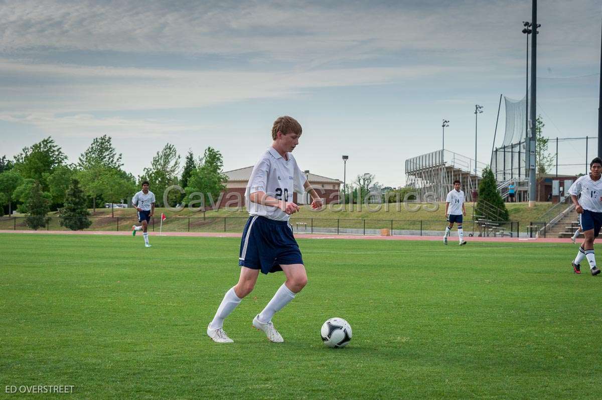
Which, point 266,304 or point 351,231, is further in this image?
point 351,231

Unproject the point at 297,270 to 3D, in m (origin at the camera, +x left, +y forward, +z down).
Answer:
(0.04, 6.18, 0.69)

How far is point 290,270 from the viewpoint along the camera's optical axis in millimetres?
6184

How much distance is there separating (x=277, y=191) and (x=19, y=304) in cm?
471

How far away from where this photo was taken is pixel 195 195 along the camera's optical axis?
68.8 m

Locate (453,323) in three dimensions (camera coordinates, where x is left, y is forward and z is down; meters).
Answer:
(-1.78, 7.39, 1.43)

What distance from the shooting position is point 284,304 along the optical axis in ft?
20.8

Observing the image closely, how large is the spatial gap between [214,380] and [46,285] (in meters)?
7.50

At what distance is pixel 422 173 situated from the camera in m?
69.2

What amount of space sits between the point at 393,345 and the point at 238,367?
5.57 feet

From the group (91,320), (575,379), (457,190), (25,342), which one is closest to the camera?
(575,379)

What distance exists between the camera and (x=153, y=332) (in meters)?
6.70

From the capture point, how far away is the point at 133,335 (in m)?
6.52

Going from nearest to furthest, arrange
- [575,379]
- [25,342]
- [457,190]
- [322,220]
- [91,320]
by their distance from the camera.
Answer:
1. [575,379]
2. [25,342]
3. [91,320]
4. [457,190]
5. [322,220]

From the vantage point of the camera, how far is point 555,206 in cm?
4225

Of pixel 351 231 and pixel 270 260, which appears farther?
pixel 351 231

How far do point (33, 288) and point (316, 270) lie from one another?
6268 millimetres

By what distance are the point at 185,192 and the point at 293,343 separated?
65740 mm

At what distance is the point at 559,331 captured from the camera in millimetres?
6883

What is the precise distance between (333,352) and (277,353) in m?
0.52

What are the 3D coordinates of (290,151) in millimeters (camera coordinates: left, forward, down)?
(109, 6418, -489)

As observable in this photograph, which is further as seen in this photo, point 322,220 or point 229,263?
point 322,220

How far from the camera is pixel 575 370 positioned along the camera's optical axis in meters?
5.16
